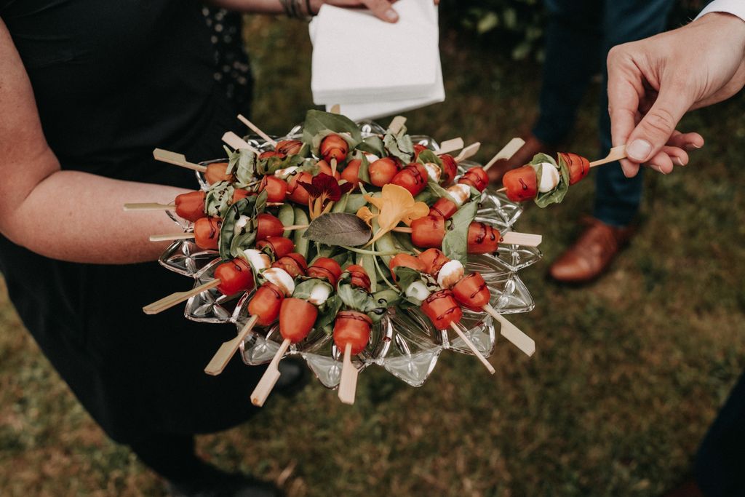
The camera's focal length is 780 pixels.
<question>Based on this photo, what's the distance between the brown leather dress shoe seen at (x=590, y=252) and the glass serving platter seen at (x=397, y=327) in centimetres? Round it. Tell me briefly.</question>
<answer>Somewhere around 79 centimeters.</answer>
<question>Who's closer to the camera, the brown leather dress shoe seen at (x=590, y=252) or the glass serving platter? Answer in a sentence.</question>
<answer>The glass serving platter sits closer.</answer>
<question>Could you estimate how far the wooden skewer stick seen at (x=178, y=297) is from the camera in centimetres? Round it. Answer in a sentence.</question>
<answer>The wooden skewer stick seen at (x=178, y=297) sits about 66 centimeters away.</answer>
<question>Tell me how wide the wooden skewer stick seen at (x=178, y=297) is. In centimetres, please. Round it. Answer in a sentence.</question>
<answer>I'd put it at 1 centimeter.</answer>
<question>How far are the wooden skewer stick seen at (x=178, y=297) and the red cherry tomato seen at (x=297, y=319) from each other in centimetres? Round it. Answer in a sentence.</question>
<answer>I get 10 centimeters.</answer>
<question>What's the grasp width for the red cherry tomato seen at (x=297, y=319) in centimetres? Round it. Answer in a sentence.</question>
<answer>It's about 3 centimeters across.</answer>
